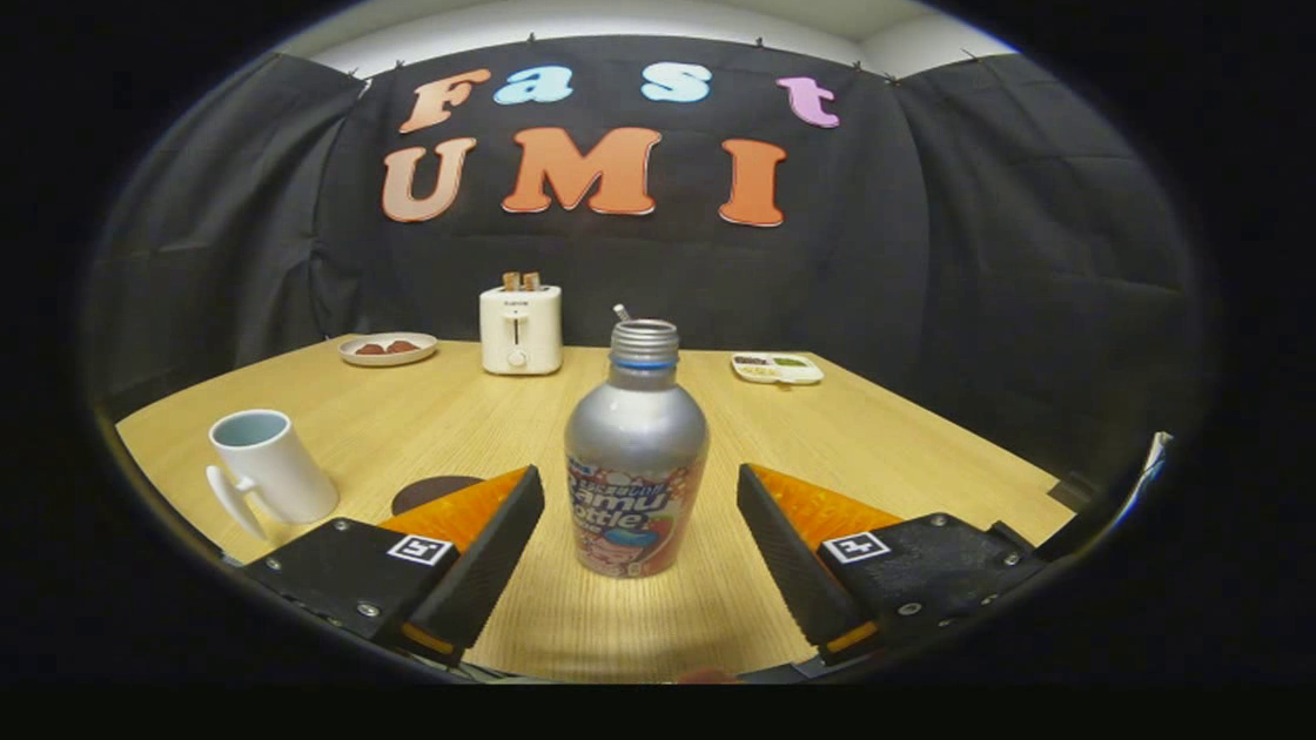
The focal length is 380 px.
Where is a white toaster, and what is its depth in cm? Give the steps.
Position in the image: (521, 329)
Edges: (481, 330), (561, 330)
Size in the image = 561 - 481 = 80 px
Real size ≈ 14.4 cm
Depth = focal length × real size / size in the image = 380 × 14.4 / 80 = 68.4 cm
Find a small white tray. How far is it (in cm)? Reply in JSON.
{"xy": [774, 368], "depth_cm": 68.2}
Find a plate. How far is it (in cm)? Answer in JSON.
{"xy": [387, 349], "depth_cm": 69.4}
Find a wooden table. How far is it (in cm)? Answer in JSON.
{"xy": [902, 431], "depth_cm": 40.0}
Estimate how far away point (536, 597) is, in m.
0.168
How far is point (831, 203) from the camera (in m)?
0.839
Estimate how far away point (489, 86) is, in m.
0.859
